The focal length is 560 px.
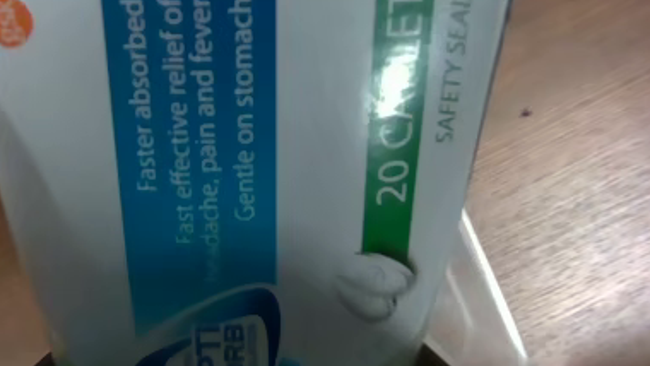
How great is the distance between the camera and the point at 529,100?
0.323 m

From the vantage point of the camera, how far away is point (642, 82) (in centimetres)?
33.7

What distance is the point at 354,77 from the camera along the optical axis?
0.188ft

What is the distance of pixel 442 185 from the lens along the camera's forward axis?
0.214 ft

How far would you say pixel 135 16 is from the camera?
50 millimetres

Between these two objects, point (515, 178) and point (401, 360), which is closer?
point (401, 360)

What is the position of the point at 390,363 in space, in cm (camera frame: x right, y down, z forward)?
(0.8, 2.3, 7.3)

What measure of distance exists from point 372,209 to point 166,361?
31 millimetres

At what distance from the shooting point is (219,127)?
0.057 metres

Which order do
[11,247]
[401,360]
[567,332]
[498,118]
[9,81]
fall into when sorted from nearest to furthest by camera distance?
[9,81] < [401,360] < [11,247] < [498,118] < [567,332]

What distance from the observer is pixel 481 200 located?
325mm

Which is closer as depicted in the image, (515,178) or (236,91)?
(236,91)

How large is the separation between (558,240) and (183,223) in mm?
315

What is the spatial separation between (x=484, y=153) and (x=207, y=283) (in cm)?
27.9

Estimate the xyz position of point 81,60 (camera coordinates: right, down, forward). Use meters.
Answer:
(-0.024, -0.012, 0.051)

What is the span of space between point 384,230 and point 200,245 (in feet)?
0.068

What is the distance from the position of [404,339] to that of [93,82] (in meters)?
0.048

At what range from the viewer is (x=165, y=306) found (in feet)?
0.209

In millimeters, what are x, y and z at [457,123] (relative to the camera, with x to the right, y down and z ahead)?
(14, -6, 63)

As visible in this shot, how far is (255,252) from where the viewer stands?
0.207ft

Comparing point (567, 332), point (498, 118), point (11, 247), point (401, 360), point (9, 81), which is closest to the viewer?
point (9, 81)

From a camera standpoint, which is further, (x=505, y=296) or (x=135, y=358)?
(x=505, y=296)

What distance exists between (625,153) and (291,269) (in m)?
0.326
